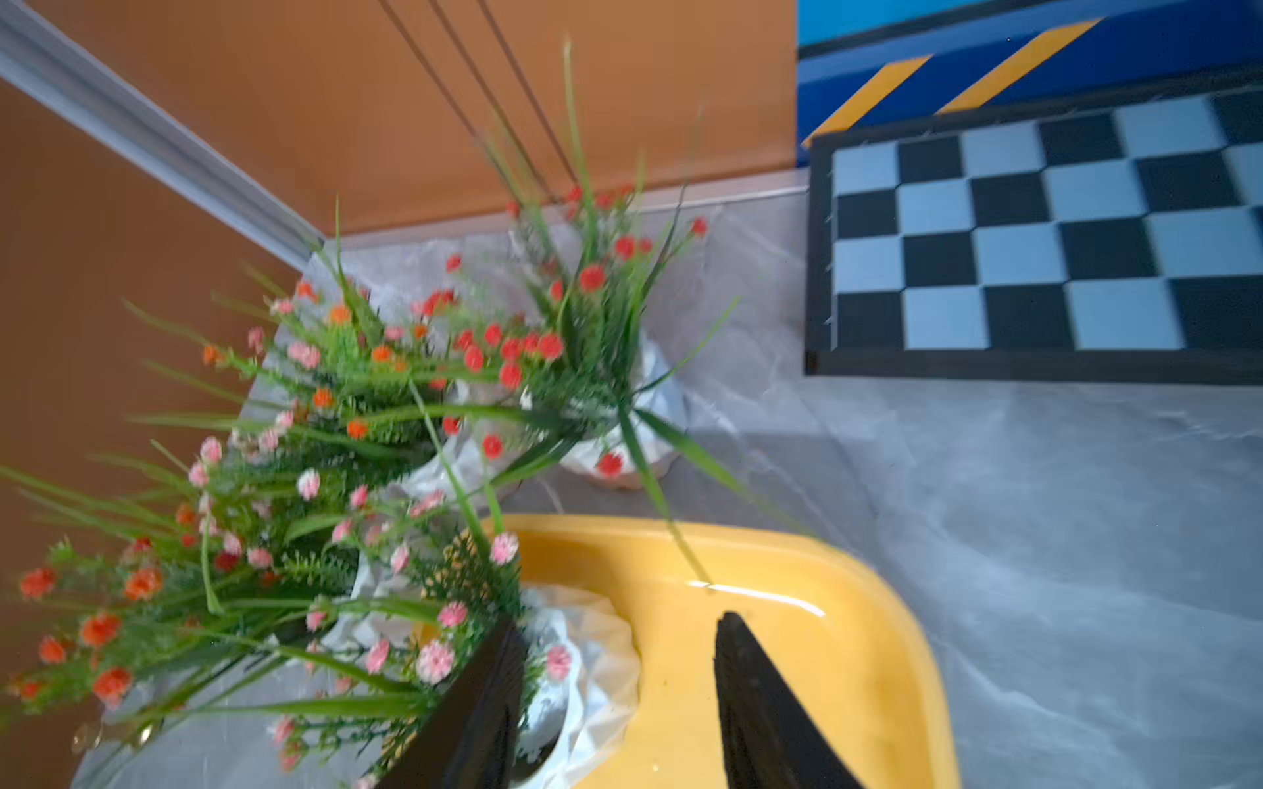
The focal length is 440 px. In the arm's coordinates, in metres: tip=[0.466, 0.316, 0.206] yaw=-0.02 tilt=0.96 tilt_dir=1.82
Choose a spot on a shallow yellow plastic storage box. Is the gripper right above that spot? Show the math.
Shallow yellow plastic storage box: pixel (835, 628)
Spot straight below the gripper: (735, 623)
Offset right in the image ≈ 0.052 m
Offset up in the image ≈ -0.001 m
Image right, in the arm's axes = (cos(yaw), sin(yaw)) = (cos(-0.02), sin(-0.02)) = (1.000, -0.020)
Image up, in the arm's axes = (-sin(yaw), cos(yaw)) = (0.020, 1.000)
Move = offset right · image right + offset up · image up = 0.052 · (1.000, -0.020) + (-0.001) · (0.020, 1.000) = (0.052, -0.002) m
Goal = tip + move = (0.466, 0.316) + (0.052, -0.002) = (0.518, 0.314) m
Length of the move = √(0.052² + (-0.002)²) = 0.052 m
Lined up (within 0.02 m)? 0.052 ≥ 0.02, so no
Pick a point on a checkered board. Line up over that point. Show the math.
Checkered board: pixel (1050, 248)
Spot straight below the gripper: (735, 623)
Offset right in the image ≈ 0.187 m
Offset up in the image ≈ 0.170 m
Image right, in the arm's axes = (cos(yaw), sin(yaw)) = (cos(-0.02), sin(-0.02)) = (1.000, -0.020)
Image up, in the arm's axes = (-sin(yaw), cos(yaw)) = (0.020, 1.000)
Move = offset right · image right + offset up · image up = 0.187 · (1.000, -0.020) + 0.170 · (0.020, 1.000) = (0.190, 0.166) m
Goal = tip + move = (0.466, 0.316) + (0.190, 0.166) = (0.656, 0.482) m
Length of the move = √(0.190² + 0.166²) = 0.252 m
Lined up to begin with (within 0.02 m)? 0.252 ≥ 0.02, so no
